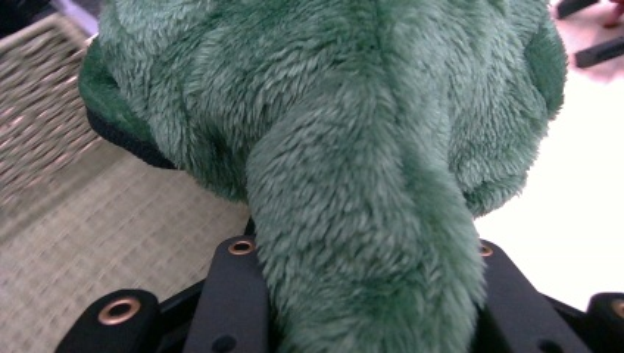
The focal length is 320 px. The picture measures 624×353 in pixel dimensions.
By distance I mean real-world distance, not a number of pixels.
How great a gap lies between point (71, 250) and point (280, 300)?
277mm

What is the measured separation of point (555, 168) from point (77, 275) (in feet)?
1.424

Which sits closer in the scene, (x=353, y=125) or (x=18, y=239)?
(x=353, y=125)

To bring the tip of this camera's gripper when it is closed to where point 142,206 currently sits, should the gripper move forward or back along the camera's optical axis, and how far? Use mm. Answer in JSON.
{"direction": "forward", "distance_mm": 166}

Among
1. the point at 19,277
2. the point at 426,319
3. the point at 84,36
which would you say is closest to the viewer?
the point at 426,319

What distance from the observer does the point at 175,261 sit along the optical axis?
25.9 cm

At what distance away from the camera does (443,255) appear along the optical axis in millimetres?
61

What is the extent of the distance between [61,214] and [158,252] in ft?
0.319

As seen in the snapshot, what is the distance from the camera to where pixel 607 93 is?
34.7 cm

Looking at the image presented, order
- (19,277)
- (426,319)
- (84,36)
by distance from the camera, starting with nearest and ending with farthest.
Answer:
(426,319), (84,36), (19,277)

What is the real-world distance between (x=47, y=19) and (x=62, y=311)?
21.2 centimetres

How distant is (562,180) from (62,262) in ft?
1.467

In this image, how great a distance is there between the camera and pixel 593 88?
1.146 feet

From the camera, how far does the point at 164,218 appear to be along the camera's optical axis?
0.275 metres

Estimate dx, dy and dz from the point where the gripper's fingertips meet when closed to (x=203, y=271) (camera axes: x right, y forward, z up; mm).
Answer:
(-97, 143, -69)

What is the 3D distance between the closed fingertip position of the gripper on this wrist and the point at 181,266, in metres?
0.195

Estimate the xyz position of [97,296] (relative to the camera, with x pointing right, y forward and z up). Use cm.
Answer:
(-16.7, 24.7, -9.3)

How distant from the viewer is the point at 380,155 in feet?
0.209

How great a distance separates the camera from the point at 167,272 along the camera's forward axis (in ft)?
0.837

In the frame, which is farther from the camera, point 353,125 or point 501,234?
point 501,234

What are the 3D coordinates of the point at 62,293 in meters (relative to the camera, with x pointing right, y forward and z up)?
(-0.195, 0.247, -0.091)

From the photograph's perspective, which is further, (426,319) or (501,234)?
(501,234)

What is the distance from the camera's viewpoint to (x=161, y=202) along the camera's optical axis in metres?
0.281

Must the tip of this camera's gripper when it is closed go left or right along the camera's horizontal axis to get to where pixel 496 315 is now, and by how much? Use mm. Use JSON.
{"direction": "right", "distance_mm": 24}

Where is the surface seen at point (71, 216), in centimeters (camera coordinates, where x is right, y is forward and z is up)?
(-20.9, 27.5, -3.5)

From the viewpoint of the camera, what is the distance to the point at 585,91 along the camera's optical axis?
34.7cm

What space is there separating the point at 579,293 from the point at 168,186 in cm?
35.7
